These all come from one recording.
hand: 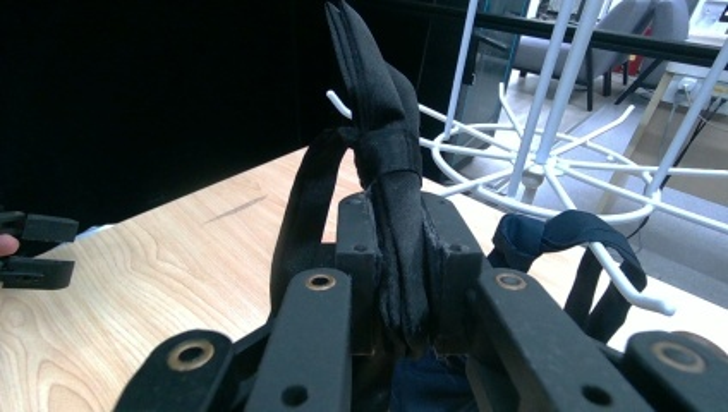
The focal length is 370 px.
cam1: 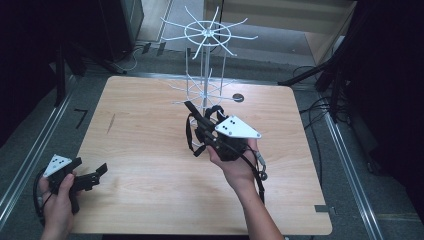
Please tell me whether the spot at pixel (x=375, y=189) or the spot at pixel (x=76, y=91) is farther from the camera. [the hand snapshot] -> The spot at pixel (x=76, y=91)
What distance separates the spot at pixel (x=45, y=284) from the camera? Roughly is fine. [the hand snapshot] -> Approximately 29 centimeters
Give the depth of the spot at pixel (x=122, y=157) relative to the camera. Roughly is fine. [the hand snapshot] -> Approximately 93 centimeters
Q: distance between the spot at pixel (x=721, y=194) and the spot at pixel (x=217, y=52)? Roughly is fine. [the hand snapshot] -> Approximately 156 centimeters
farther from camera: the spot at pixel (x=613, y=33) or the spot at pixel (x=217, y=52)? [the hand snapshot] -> The spot at pixel (x=217, y=52)
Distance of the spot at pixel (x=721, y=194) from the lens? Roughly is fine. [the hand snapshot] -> Approximately 114 centimeters
